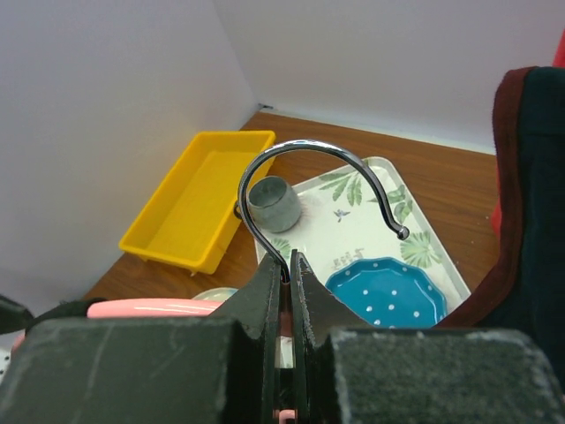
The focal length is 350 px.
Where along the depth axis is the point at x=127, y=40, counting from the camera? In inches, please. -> approx. 28.4 inches
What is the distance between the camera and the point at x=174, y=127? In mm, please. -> approx. 871 millimetres
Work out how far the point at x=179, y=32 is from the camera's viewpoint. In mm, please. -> approx. 802 millimetres
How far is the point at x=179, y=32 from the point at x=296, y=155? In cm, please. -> approx. 39.5 centimetres
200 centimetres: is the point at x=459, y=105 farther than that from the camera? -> no
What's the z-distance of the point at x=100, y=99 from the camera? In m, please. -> approx. 0.718 metres
